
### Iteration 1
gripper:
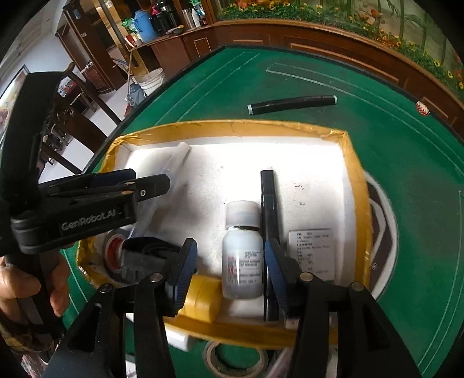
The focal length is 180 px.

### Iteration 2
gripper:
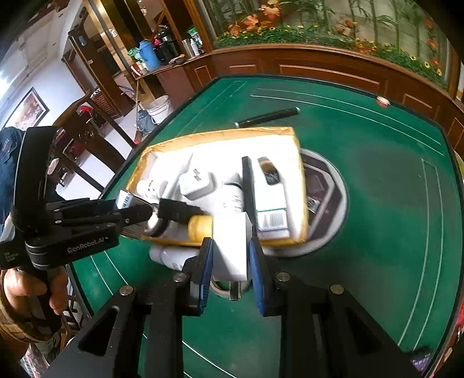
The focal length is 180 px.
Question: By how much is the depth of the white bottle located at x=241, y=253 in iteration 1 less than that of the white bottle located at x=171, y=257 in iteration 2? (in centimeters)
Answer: 8.9 cm

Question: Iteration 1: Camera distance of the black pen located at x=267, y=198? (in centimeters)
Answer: 15.5 cm

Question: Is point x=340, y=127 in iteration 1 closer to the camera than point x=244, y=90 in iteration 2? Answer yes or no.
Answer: yes

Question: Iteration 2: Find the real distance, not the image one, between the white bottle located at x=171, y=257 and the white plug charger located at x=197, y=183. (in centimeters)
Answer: 11.6 cm

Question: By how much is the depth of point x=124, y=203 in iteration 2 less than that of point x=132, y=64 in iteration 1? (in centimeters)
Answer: 125.3 cm

